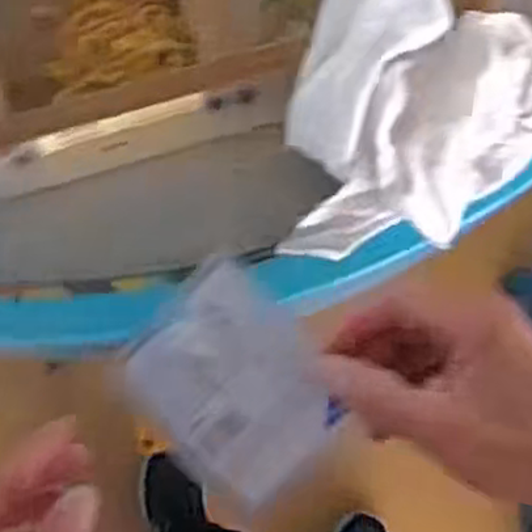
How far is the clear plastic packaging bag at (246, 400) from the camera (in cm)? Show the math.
Edge pixels: (166, 312), (316, 462)
True span: about 10.0 cm
Span in pixels = sqrt((316 - 166)^2 + (462 - 312)^2) = 212 px
Focal length: about 880 px
Distance = focal length * true span / span in pixels = 880 * 10.0 / 212 = 41.5 cm
